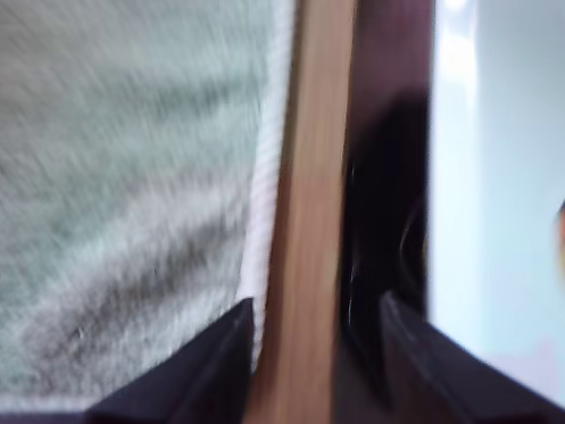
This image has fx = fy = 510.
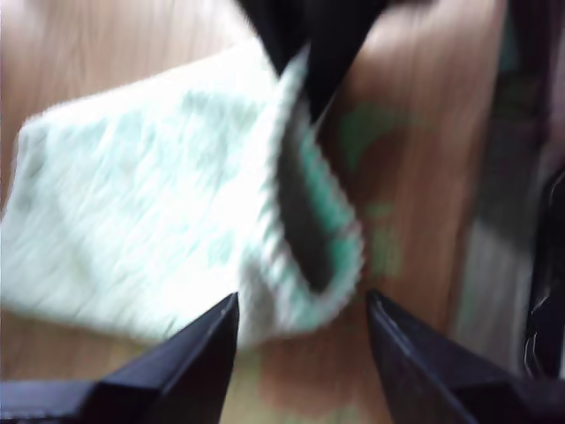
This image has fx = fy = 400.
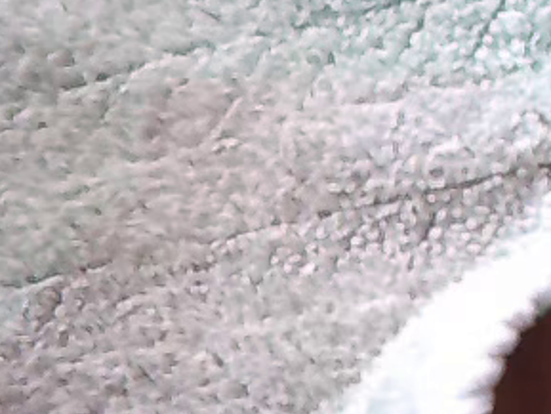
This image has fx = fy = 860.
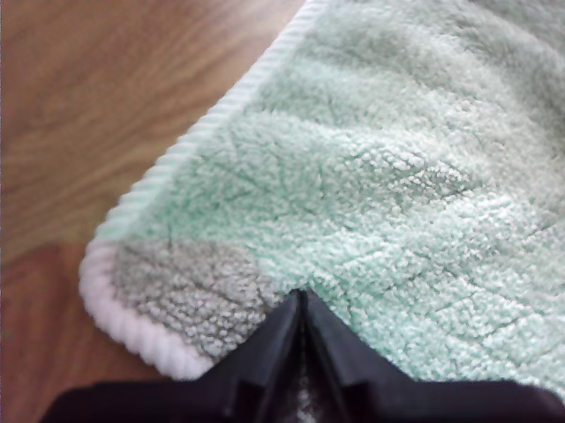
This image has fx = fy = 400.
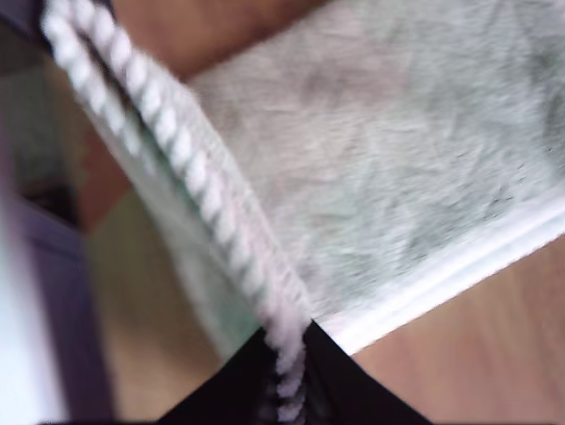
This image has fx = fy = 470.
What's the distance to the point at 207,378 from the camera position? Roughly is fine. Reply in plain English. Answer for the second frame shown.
The estimated depth of the point at 207,378 from the camera is 100 millimetres.
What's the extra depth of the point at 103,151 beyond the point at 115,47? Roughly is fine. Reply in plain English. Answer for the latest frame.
The point at 103,151 is more remote from the camera than the point at 115,47 by 108 millimetres.
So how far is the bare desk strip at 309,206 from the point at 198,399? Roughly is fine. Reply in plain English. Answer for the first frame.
The vector from the bare desk strip at 309,206 to the point at 198,399 has a length of 129 millimetres.
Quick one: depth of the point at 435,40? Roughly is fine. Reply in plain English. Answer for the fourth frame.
The point at 435,40 has a depth from the camera of 183 millimetres.
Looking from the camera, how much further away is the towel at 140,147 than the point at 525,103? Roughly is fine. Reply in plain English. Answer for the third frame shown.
Taking the point at 525,103 as the reference, the towel at 140,147 is farther away by 28 millimetres.
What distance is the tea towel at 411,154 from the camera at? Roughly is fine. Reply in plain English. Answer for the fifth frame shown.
The tea towel at 411,154 is at a depth of 199 millimetres.
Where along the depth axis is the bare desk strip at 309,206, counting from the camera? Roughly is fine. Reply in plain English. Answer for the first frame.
The range from the camera to the bare desk strip at 309,206 is 211 millimetres.
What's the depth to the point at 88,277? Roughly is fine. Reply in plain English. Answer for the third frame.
The depth at the point at 88,277 is 199 millimetres.
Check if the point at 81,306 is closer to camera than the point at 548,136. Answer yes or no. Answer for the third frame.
no
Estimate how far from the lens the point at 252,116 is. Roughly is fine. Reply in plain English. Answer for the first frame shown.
The picture puts the point at 252,116 at a depth of 219 millimetres.
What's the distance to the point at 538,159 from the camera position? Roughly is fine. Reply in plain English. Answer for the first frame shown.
The picture puts the point at 538,159 at a depth of 206 millimetres.
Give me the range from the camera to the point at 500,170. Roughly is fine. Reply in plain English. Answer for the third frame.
Along the camera's viewing axis, the point at 500,170 is 169 millimetres out.
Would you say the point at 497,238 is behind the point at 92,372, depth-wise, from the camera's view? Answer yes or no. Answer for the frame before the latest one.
yes
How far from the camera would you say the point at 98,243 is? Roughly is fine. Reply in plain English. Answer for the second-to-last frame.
Along the camera's viewing axis, the point at 98,243 is 136 millimetres out.
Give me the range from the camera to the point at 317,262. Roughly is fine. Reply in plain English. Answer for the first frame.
The picture puts the point at 317,262 at a depth of 204 millimetres.
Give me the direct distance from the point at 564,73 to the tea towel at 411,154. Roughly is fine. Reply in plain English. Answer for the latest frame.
The tea towel at 411,154 lies at a distance from the point at 564,73 of about 77 millimetres.
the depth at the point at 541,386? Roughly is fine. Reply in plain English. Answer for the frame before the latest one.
The depth of the point at 541,386 is 128 millimetres.
